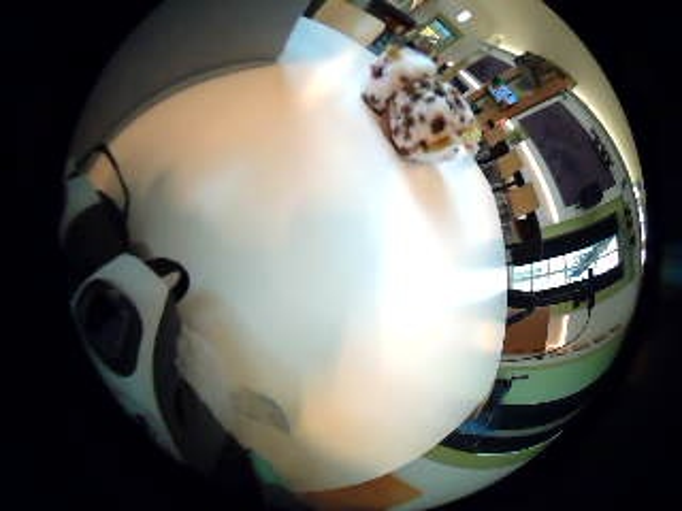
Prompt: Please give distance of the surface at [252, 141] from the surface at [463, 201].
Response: 313 mm.

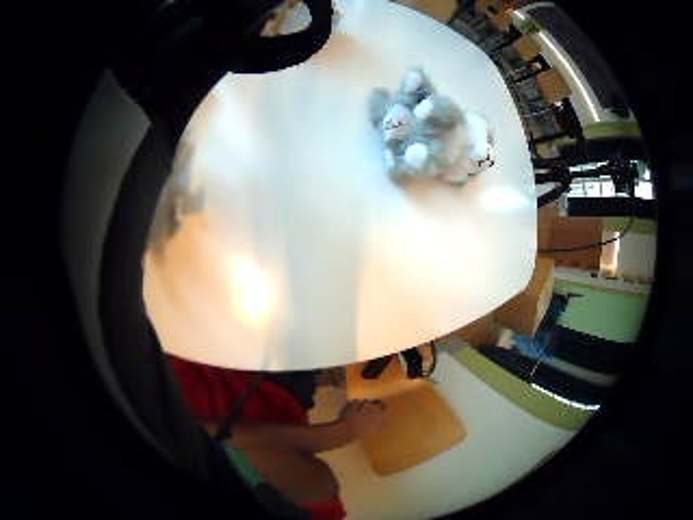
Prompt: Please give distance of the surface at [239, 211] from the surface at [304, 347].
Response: 155 mm.

